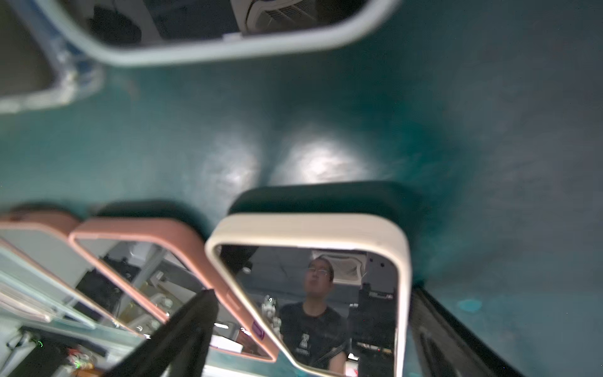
Does the hand have to go higher or lower in its camera image to point at the white-cased phone seen at (306,229)? up
